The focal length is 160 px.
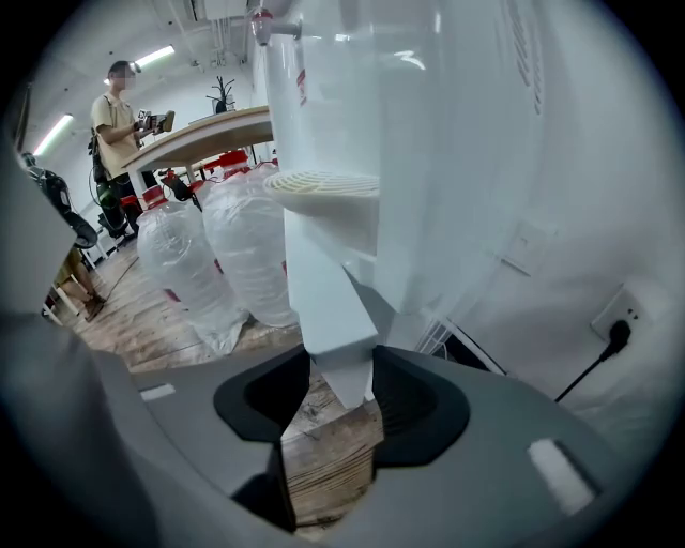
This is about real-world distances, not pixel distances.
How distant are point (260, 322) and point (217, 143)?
146.9cm

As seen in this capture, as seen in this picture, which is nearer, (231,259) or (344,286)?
(344,286)

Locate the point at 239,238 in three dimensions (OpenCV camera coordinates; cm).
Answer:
(-22.5, -7.0, 31.3)

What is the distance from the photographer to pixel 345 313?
93 millimetres

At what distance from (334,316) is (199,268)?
19.20 inches

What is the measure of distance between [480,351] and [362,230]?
0.457 metres

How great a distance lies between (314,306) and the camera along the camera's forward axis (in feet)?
0.315

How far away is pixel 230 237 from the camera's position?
0.306 meters

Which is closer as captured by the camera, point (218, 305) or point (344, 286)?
point (344, 286)

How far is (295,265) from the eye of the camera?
116 millimetres

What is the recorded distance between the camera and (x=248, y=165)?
0.296 meters

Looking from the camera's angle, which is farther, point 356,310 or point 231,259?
point 231,259

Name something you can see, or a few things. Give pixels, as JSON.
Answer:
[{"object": "water bottles", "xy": [230, 258]}]

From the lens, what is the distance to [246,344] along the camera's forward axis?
46.8cm

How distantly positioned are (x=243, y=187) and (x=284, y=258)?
0.188 metres

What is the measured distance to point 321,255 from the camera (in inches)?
4.74

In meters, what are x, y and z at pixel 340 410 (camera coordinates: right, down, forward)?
(-0.005, 0.344, 0.323)

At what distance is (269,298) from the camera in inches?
17.31
